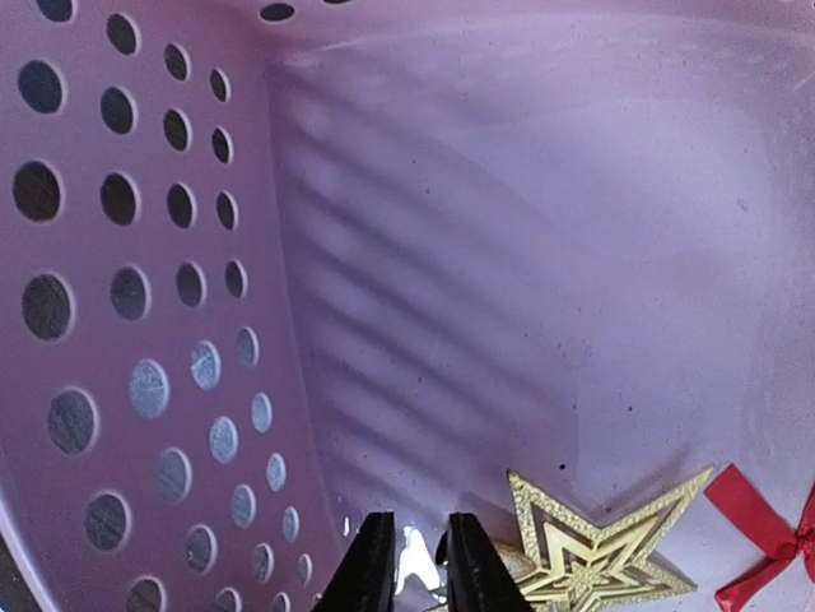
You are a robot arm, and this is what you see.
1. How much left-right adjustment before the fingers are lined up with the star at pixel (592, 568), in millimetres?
right: 53 millimetres
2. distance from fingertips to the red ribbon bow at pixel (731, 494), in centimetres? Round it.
about 10 centimetres
